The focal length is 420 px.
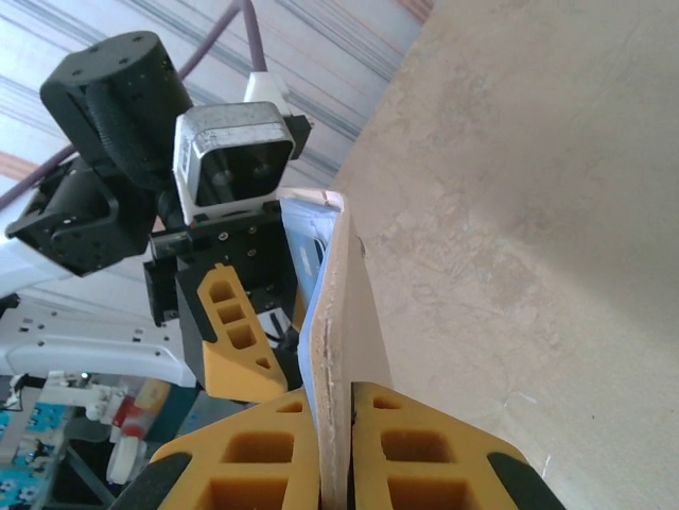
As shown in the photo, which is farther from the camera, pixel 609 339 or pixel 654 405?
pixel 609 339

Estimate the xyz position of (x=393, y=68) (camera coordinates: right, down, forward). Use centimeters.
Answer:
(9.6, -31.4, 71.1)

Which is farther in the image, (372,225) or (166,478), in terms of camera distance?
(372,225)

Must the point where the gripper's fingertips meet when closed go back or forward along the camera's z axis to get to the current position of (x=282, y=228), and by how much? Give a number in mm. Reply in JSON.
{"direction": "forward", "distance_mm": 130}

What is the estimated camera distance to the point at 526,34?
43.2 centimetres

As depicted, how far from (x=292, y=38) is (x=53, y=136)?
38.7 cm

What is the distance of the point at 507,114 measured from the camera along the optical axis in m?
0.413

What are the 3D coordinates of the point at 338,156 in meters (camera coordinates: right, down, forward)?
(0.004, -0.173, 0.757)

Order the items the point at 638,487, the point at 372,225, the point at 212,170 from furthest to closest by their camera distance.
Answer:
the point at 372,225 > the point at 638,487 > the point at 212,170

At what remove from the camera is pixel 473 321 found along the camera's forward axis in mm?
358

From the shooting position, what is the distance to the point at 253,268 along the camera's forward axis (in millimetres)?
231

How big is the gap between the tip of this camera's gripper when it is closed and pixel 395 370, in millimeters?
339

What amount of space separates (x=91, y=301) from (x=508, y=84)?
707 mm

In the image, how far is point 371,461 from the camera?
0.200ft

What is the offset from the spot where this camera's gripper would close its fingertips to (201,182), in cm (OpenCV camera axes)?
(-5.9, -6.4, 8.6)

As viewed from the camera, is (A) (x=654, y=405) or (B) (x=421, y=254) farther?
(B) (x=421, y=254)

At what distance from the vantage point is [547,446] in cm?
27.1

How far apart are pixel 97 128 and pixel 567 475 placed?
0.348m

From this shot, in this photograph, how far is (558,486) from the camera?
0.844 feet

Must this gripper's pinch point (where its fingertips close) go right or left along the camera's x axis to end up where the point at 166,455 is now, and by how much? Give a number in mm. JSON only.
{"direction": "left", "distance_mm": 27}

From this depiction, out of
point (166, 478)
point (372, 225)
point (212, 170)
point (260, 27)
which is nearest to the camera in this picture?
point (166, 478)

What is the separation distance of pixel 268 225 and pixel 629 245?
0.236 metres

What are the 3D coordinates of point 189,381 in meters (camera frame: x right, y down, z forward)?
(-0.165, 0.144, 0.465)

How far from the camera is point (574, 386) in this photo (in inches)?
10.66

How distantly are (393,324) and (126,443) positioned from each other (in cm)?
69.2

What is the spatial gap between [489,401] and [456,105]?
13.18 inches

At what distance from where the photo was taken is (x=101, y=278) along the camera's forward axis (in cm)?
69.8
